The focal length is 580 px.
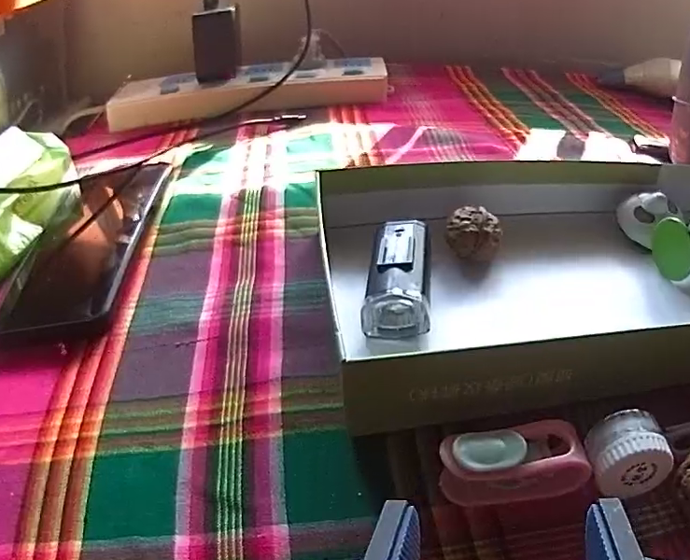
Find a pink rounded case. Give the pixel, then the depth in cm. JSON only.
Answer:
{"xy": [513, 461], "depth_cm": 15.8}

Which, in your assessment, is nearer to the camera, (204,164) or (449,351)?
(449,351)

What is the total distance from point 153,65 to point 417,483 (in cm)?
59.1

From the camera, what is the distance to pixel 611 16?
0.595 metres

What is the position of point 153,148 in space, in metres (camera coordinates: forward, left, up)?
(0.439, 0.157, 0.106)

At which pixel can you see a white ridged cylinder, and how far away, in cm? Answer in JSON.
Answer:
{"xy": [627, 454], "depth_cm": 15.4}

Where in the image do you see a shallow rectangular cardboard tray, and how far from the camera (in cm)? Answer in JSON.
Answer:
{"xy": [595, 371], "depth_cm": 18.8}

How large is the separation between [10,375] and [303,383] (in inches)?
5.73

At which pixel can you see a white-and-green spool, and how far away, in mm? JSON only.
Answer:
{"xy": [678, 239], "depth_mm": 251}

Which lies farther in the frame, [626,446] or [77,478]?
[77,478]

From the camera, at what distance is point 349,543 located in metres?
0.164

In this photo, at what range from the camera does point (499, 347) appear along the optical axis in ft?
0.579

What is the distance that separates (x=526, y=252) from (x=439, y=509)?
157 millimetres

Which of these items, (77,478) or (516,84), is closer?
(77,478)

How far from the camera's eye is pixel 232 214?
331mm

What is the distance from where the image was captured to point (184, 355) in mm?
239

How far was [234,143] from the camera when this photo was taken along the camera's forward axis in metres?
0.428

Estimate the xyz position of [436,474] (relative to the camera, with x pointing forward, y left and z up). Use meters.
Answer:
(0.182, -0.029, -0.065)

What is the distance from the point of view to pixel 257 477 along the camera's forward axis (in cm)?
18.7

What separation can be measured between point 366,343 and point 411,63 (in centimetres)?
46.2

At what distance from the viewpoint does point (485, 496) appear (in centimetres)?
16.6
